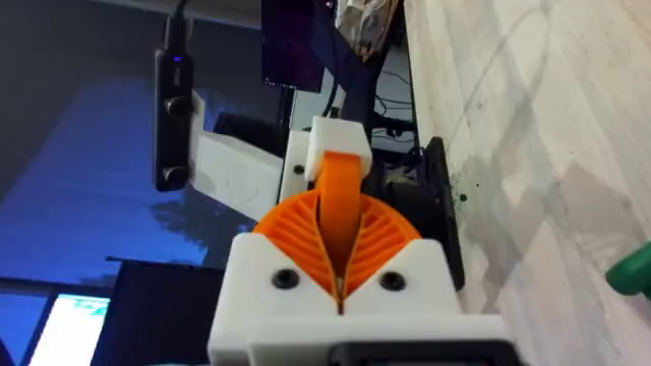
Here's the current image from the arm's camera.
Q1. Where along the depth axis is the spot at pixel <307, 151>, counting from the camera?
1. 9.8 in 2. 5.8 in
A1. 1

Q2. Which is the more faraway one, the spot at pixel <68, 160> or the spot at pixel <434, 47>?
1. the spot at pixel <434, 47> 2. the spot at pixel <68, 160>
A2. 2

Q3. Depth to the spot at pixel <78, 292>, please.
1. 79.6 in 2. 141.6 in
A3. 1

